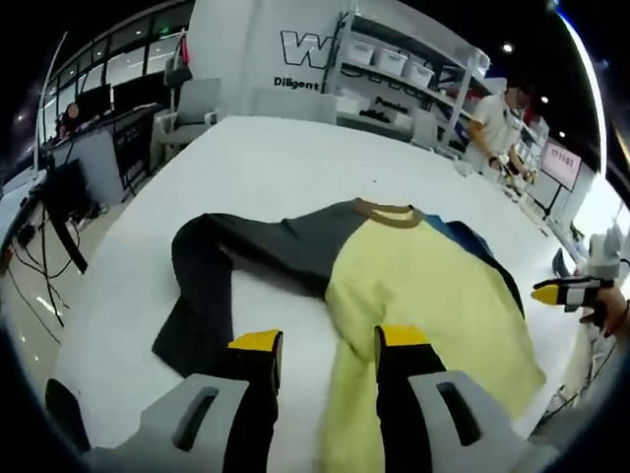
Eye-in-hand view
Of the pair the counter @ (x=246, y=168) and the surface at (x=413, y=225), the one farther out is the counter @ (x=246, y=168).
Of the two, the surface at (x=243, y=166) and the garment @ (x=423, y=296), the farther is the surface at (x=243, y=166).
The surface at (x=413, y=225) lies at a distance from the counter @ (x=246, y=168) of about 33.9cm.
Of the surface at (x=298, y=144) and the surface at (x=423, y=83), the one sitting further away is the surface at (x=423, y=83).
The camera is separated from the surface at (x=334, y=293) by 20.3cm.
